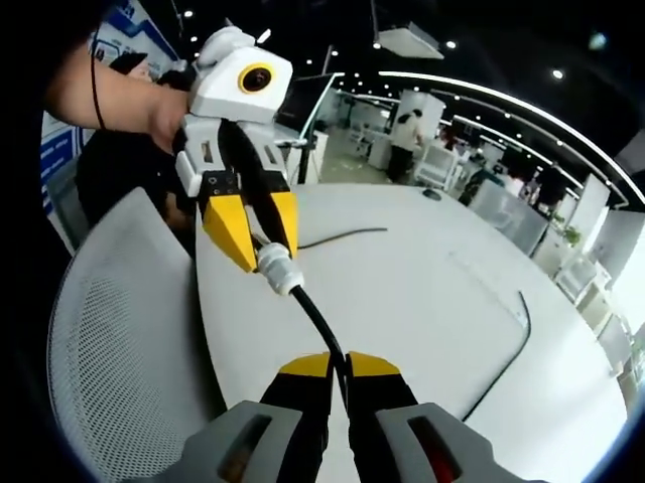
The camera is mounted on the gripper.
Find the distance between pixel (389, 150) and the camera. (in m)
3.578
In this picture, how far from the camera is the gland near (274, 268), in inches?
4.8
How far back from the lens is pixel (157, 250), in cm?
24.1
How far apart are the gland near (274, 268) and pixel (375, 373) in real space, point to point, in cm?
7.9
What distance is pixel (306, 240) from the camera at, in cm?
43.7
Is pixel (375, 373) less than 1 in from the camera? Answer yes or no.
no
